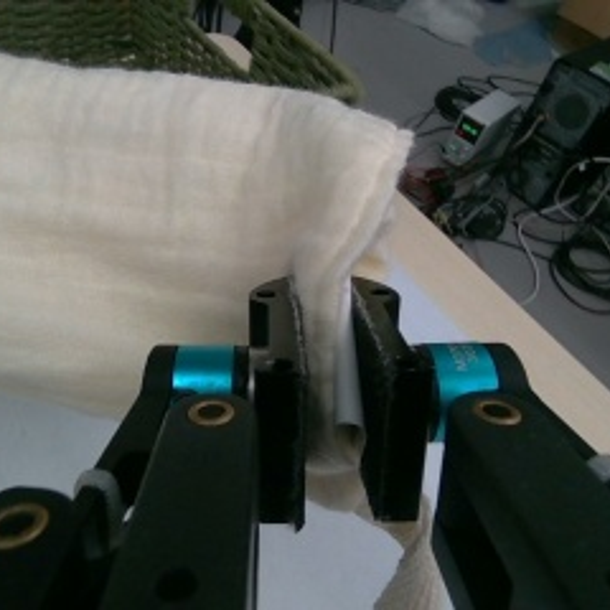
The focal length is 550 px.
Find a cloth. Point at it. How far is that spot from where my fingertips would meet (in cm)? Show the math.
Where the fingertips would meet: at (304, 336), depth: about 11.2 cm
Cloth: at (8, 219), depth: about 14.3 cm
Ahead = object depth - fingertip depth = 14.3 - 11.2 = 3.1 cm
Right of the fingertips: about -7.5 cm
Down from the fingertips: about -2.9 cm
Distance = sqrt(ahead^2 + right^2 + down^2) = sqrt(3.1^2 + (-7.5)^2 + (-2.9)^2) = 8.6 cm
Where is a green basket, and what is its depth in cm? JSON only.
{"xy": [135, 34], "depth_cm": 44.9}
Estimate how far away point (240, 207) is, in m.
0.13
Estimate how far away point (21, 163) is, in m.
0.14
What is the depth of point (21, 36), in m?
0.41
